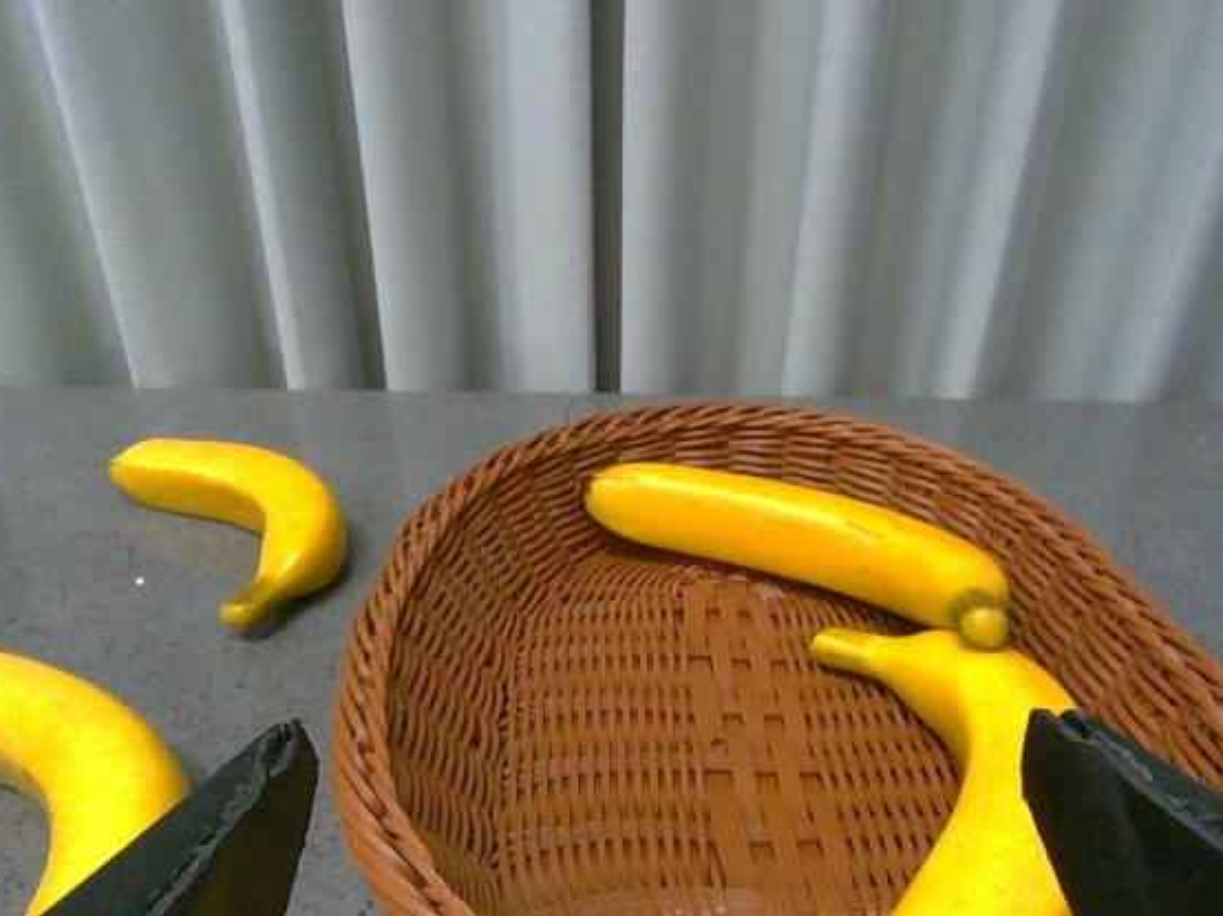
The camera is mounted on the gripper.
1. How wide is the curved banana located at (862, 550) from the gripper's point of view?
39 millimeters.
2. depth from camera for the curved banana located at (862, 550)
353 millimeters.
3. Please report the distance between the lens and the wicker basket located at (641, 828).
279 millimeters.
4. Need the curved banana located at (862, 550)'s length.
176 millimeters.
